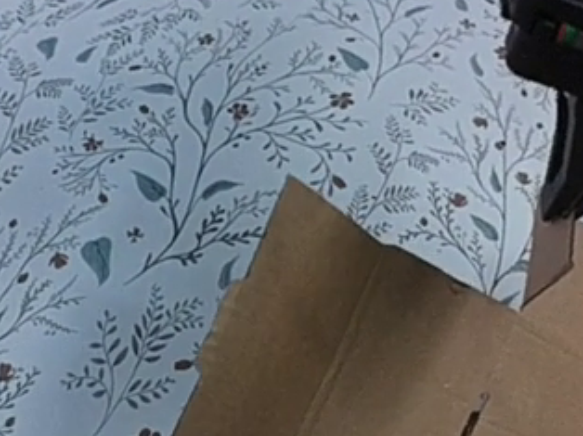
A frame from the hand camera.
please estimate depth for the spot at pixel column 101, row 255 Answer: 0.369 metres
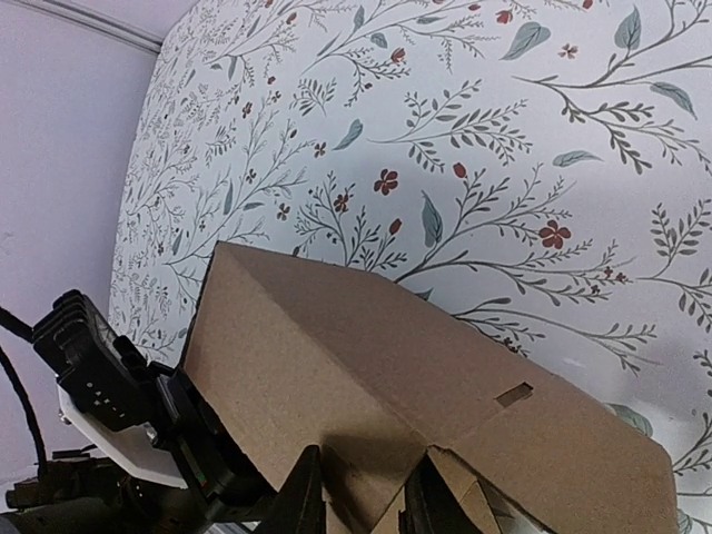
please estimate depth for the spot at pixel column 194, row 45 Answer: 0.487 metres
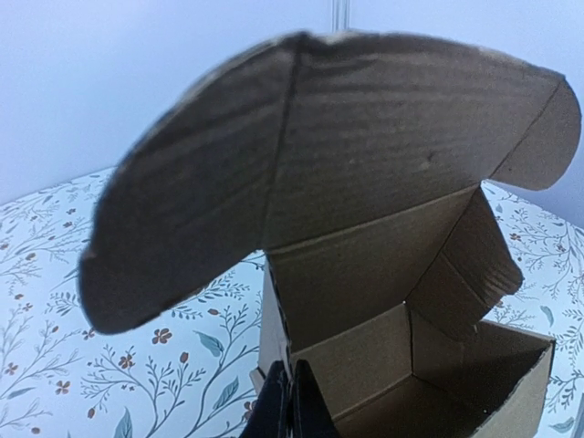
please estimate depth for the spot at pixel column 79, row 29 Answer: 0.385 metres
